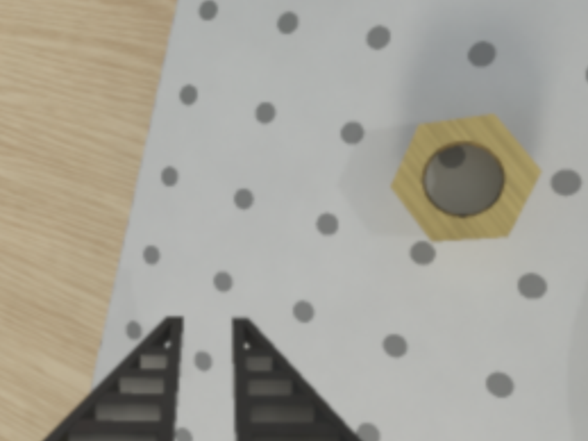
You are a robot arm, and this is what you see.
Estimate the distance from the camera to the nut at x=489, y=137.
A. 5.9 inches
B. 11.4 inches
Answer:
A
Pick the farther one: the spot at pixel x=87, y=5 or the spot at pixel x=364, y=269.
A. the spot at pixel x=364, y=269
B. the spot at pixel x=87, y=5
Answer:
B
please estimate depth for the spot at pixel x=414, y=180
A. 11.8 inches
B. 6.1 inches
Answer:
B
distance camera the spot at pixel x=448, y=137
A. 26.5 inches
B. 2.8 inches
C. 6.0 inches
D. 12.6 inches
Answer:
C
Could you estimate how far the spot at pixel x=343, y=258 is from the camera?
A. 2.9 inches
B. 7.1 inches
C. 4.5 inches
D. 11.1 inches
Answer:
B
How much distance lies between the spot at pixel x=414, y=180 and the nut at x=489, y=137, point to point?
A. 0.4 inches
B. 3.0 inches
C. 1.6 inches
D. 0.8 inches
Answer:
D
